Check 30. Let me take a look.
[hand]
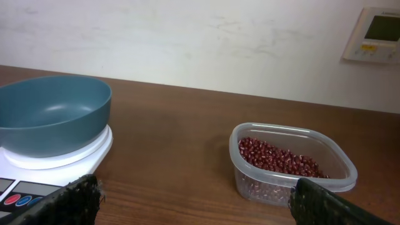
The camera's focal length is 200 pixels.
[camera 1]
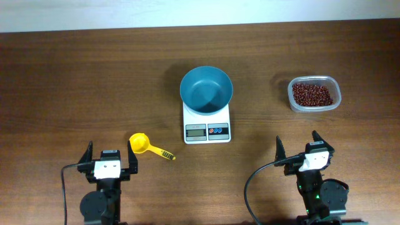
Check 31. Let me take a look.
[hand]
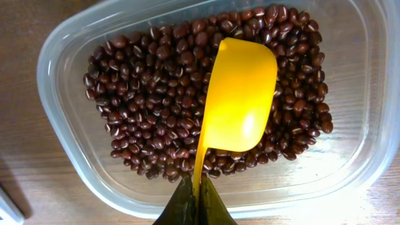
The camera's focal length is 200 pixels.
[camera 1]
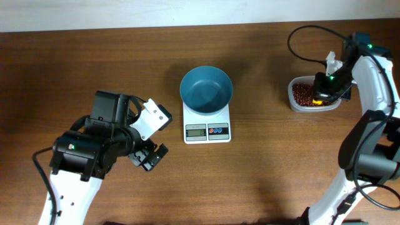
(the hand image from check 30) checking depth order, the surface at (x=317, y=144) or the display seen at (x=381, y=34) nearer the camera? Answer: The surface at (x=317, y=144).
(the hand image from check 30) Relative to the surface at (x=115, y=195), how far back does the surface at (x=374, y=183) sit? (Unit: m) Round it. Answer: 0.06 metres.
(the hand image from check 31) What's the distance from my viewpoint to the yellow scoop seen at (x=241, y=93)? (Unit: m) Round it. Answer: 0.09 metres.
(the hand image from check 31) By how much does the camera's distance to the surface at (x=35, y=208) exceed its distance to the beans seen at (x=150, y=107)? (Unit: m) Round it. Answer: 0.14 metres.
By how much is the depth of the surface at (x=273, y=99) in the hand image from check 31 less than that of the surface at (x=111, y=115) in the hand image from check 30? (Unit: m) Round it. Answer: 0.34 metres.
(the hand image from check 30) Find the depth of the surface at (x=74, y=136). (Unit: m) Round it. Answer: 0.27 metres.
